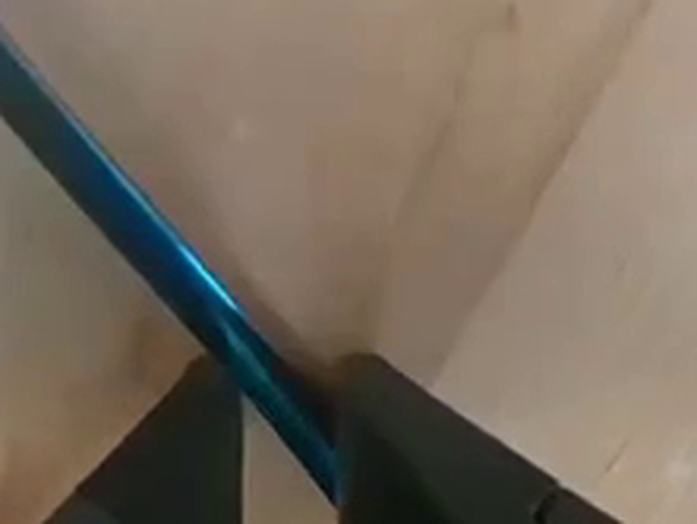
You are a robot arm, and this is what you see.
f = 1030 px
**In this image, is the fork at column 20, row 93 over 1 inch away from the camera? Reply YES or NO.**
YES

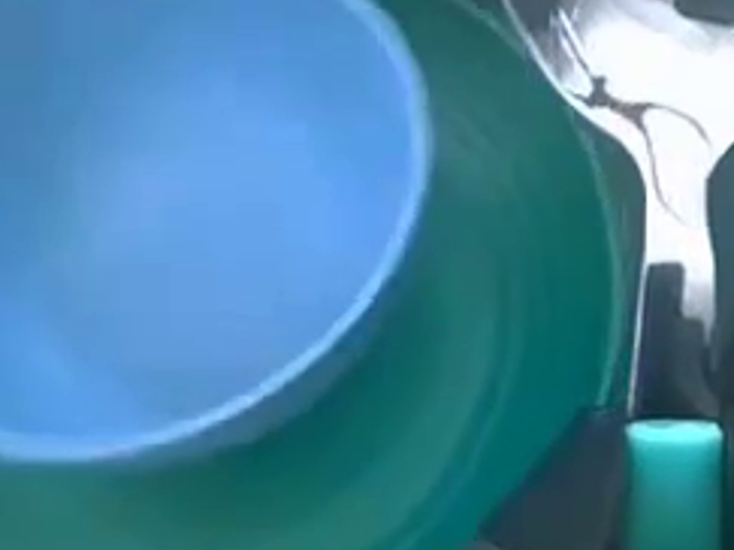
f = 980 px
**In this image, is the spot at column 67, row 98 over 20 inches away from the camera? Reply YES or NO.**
NO

